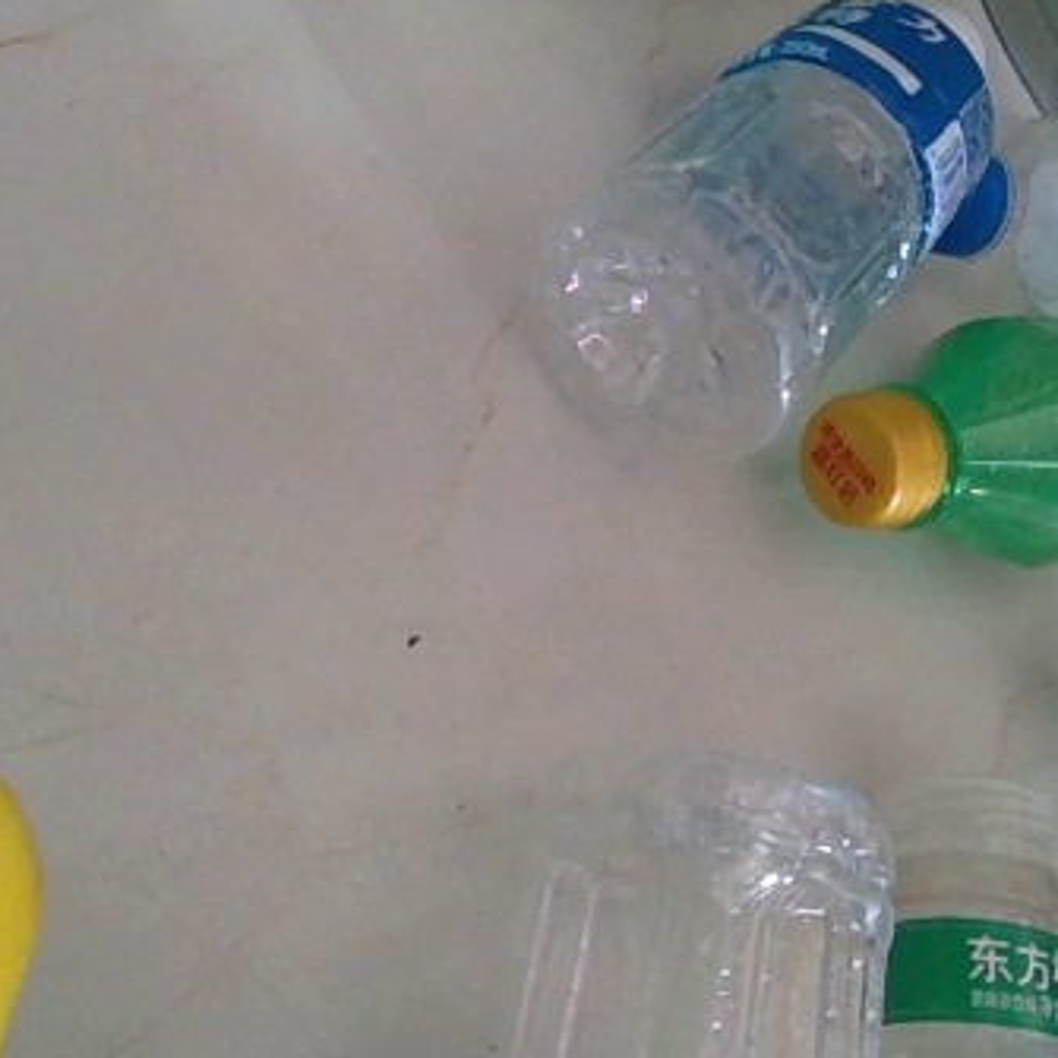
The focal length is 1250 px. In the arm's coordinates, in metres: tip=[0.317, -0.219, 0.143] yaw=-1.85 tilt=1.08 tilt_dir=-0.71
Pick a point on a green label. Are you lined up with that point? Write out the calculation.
Green label: at (955, 967)
Going straight down, the gripper lands at: (130, 926)
Offset right in the picture: about 0.137 m
Offset up in the picture: about -0.006 m
Picture right, in the arm's axes = (cos(yaw), sin(yaw)) = (cos(-1.85), sin(-1.85)) = (-0.276, -0.961)
Picture up, in the arm's axes = (-sin(yaw), cos(yaw)) = (0.961, -0.276)
Move = offset right * picture right + offset up * picture up = 0.137 * (-0.276, -0.961) + (-0.006) * (0.961, -0.276) = (-0.044, -0.130) m
New position = tip + move = (0.317, -0.219) + (-0.044, -0.130) = (0.273, -0.349) m
Distance to move = sqrt((-0.044)^2 + (-0.130)^2) = 0.137 m
Lined up (within 0.02 m)? 0.137 >= 0.02, so no
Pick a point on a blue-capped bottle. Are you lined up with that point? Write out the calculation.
Blue-capped bottle: at (731, 257)
Going straight down, the gripper lands at: (130, 926)
Offset right in the picture: about 0.072 m
Offset up in the picture: about 0.112 m
Picture right, in the arm's axes = (cos(yaw), sin(yaw)) = (cos(-1.85), sin(-1.85)) = (-0.276, -0.961)
Picture up, in the arm's axes = (-sin(yaw), cos(yaw)) = (0.961, -0.276)
Move = offset right * picture right + offset up * picture up = 0.072 * (-0.276, -0.961) + 0.112 * (0.961, -0.276) = (0.088, -0.100) m
New position = tip + move = (0.317, -0.219) + (0.088, -0.100) = (0.405, -0.319) m
Distance to move = sqrt(0.088^2 + (-0.100)^2) = 0.133 m
Lined up (within 0.02 m)? 0.133 >= 0.02, so no
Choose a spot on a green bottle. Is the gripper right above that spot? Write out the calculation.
Green bottle: at (1046, 440)
Going straight down, the gripper lands at: (130, 926)
Offset right in the picture: about 0.167 m
Offset up in the picture: about 0.102 m
Picture right, in the arm's axes = (cos(yaw), sin(yaw)) = (cos(-1.85), sin(-1.85)) = (-0.276, -0.961)
Picture up, in the arm's axes = (-sin(yaw), cos(yaw)) = (0.961, -0.276)
Move = offset right * picture right + offset up * picture up = 0.167 * (-0.276, -0.961) + 0.102 * (0.961, -0.276) = (0.052, -0.189) m
New position = tip + move = (0.317, -0.219) + (0.052, -0.189) = (0.369, -0.408) m
Distance to move = sqrt(0.052^2 + (-0.189)^2) = 0.196 m
Lined up (within 0.02 m)? 0.196 >= 0.02, so no
